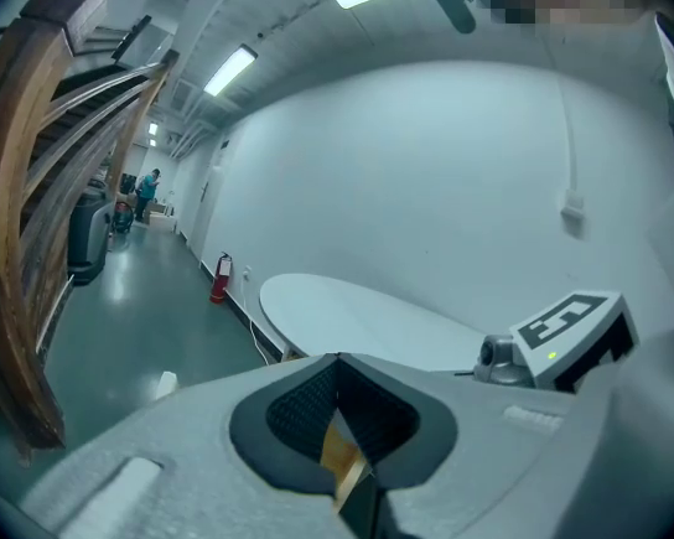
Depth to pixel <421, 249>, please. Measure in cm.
~74.7cm

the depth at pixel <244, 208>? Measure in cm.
~165.7cm

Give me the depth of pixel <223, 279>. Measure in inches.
~63.0in

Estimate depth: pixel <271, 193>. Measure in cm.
~141.2cm

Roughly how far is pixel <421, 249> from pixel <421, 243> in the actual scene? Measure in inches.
~1.1in

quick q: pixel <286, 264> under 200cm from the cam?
yes

